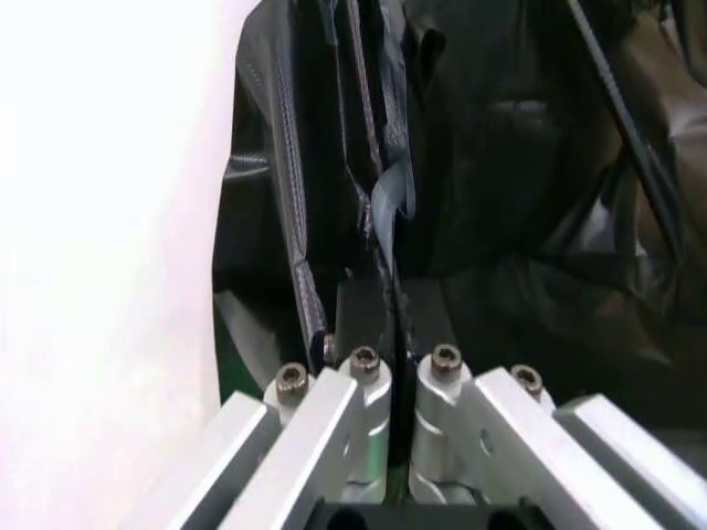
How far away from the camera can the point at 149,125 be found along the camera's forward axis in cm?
22.5

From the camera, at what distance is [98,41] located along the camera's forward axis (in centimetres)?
20.0

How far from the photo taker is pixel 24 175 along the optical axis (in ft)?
0.69

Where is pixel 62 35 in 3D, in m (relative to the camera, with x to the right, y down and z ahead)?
(-0.161, -0.097, 0.194)

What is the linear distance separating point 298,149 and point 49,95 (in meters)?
0.18

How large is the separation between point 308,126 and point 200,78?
5.44 inches

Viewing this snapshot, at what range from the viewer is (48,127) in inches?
8.14

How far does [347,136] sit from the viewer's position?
0.432 feet

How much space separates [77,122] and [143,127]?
0.114ft

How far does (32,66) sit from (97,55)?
0.03m

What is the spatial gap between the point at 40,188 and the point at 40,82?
1.87 inches

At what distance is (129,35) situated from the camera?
0.671 ft

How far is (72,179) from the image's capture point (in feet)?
0.72

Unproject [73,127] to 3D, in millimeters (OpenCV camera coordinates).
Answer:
(-169, -64, 211)

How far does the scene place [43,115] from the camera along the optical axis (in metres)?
0.20

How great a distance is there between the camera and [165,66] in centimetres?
21.7

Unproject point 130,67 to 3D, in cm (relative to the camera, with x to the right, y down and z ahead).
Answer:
(-13.3, -9.1, 21.1)
